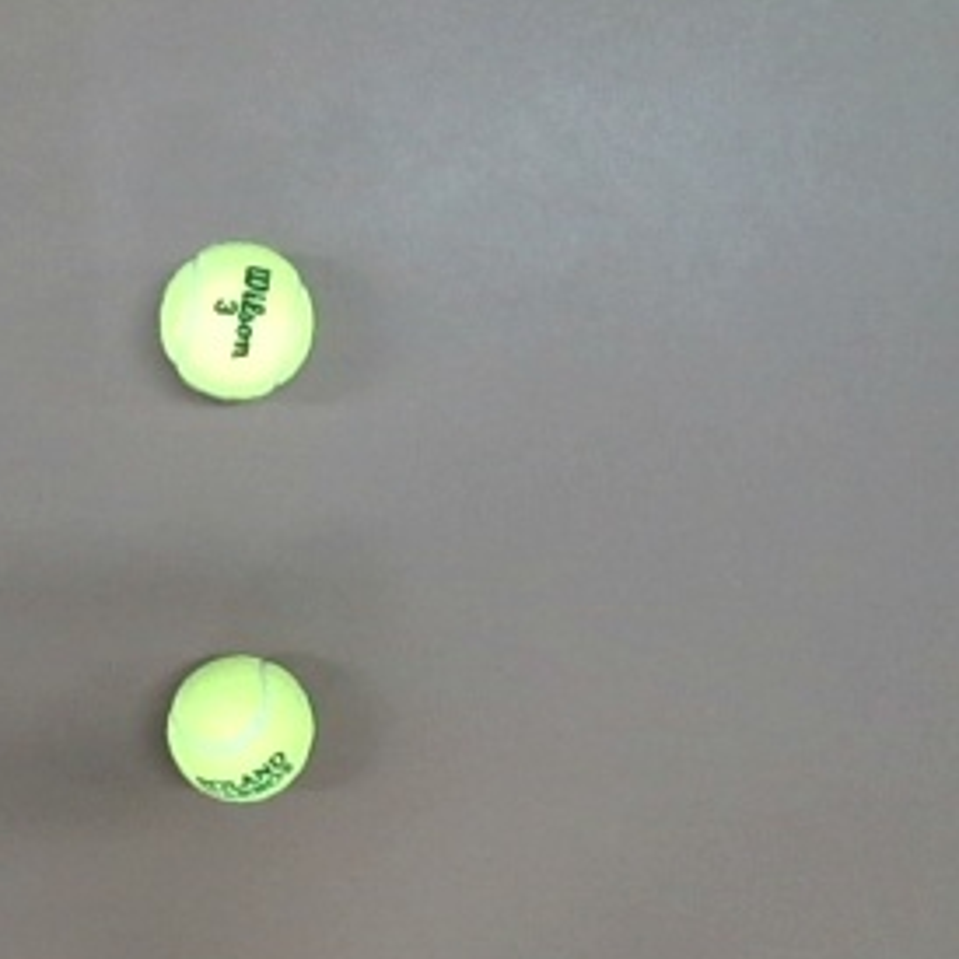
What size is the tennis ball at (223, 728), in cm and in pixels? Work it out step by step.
Real size: about 6.6 cm
Edge pixels: (169, 728), (313, 728)
Apparent size = 313 - 169 = 144 px
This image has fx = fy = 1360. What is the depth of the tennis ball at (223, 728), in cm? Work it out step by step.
Distance = focal length * real size / apparent size = 1360 * 6.6 / 144 = 62.3 cm
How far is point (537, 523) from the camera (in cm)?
64.8
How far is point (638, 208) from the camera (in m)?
0.621
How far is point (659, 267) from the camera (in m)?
0.626
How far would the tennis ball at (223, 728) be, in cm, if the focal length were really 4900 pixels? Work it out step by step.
Distance = focal length * real size / apparent size = 4900 * 6.6 / 144 = 224.6 cm
